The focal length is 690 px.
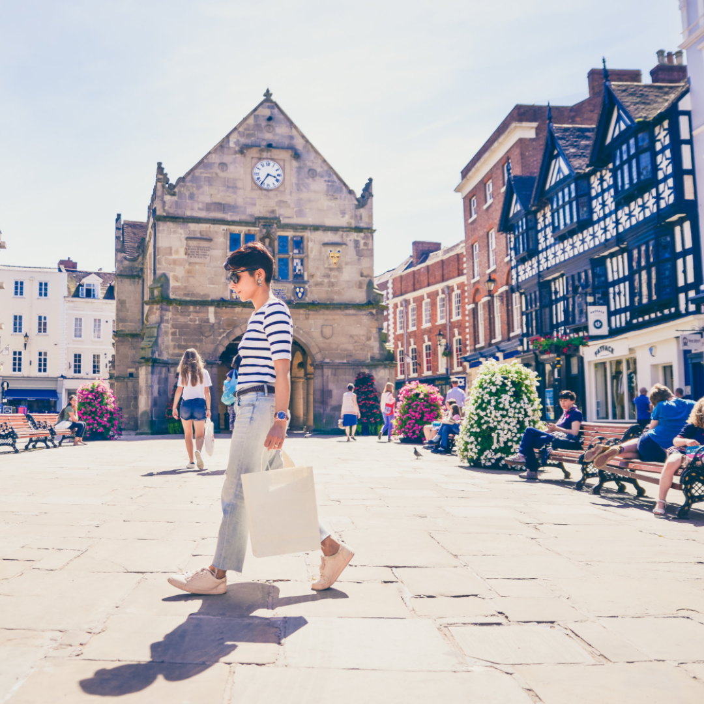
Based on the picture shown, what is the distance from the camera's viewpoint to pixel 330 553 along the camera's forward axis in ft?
12.2

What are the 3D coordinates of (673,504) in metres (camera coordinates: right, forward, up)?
(3.34, 7.13, -1.58)

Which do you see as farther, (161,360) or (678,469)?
(161,360)

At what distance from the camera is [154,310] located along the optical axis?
24.0 meters

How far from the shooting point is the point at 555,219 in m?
26.3

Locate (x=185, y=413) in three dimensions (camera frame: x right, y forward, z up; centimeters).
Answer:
(-249, 1027, -92)

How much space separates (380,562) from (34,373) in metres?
54.2

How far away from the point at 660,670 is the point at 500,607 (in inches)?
35.7

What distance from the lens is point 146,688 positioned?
237cm

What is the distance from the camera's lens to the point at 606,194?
892 inches

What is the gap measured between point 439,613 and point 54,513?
3.95m

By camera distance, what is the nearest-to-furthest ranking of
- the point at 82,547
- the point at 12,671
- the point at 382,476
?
1. the point at 12,671
2. the point at 82,547
3. the point at 382,476

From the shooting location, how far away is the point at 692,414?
661 centimetres

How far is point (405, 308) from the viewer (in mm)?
50812

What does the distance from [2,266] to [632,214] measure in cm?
5001

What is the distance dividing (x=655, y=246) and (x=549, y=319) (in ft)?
25.3

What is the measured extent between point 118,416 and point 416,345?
31999mm

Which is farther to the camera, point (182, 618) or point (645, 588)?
point (645, 588)

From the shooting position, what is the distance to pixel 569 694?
238 cm

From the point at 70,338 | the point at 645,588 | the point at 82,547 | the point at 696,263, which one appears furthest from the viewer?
the point at 70,338

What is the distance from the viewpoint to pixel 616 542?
5074mm

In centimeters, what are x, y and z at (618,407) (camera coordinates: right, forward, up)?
(892, 2300, -185)

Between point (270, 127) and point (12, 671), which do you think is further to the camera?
point (270, 127)
